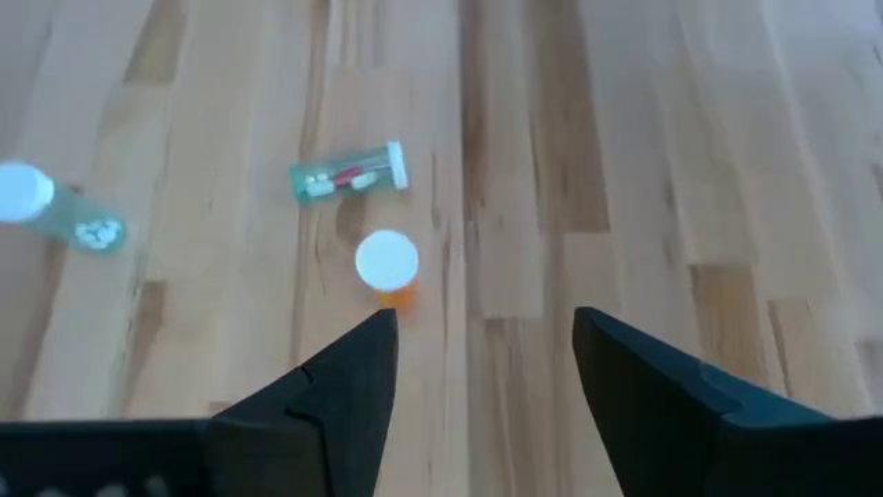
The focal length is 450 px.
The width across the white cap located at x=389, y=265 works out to 2.7 centimeters.
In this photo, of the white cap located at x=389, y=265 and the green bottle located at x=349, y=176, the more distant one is the green bottle.
